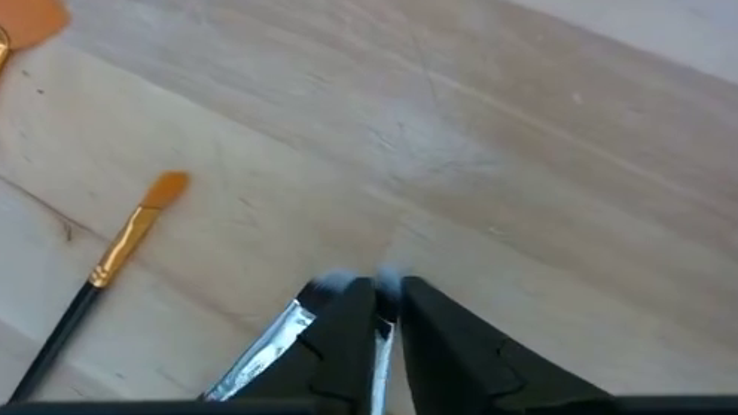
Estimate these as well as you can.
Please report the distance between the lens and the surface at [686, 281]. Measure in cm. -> 9.6 cm
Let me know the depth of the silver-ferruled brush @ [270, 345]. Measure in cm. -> 12.0 cm
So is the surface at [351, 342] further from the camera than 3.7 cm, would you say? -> yep
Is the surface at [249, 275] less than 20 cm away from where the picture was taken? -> yep
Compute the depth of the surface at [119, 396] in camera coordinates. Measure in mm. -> 140 mm
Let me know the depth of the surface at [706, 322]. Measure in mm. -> 97 mm
